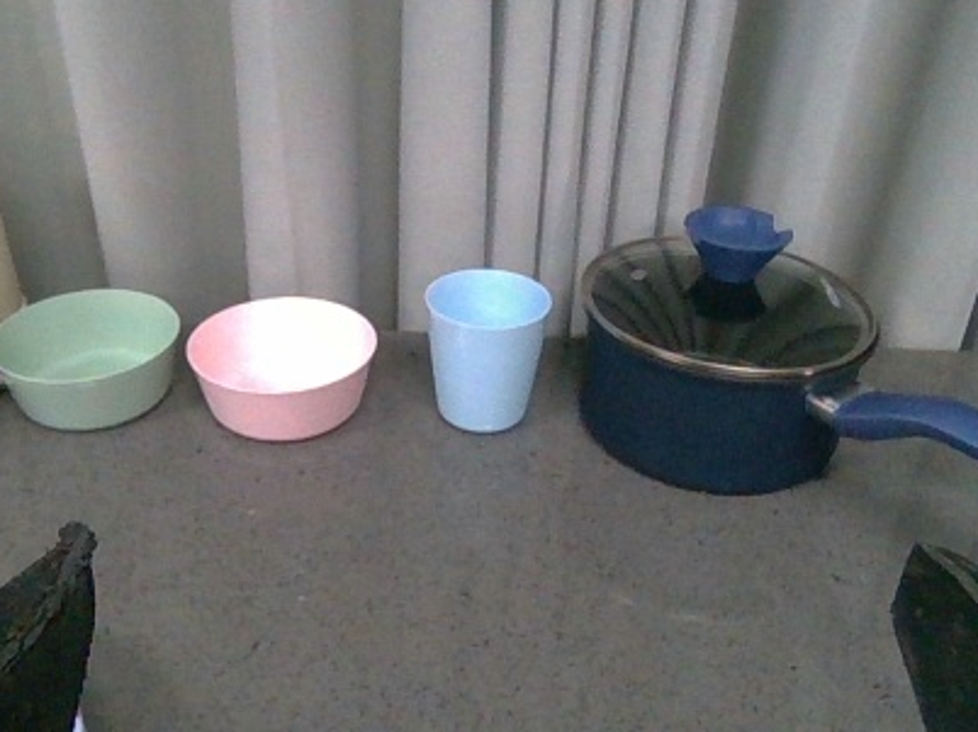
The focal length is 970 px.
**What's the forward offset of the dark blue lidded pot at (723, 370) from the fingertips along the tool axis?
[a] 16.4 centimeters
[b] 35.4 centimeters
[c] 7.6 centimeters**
[b]

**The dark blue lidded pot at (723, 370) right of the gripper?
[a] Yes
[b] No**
[a]

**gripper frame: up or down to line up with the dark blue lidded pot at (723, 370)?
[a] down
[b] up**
[a]

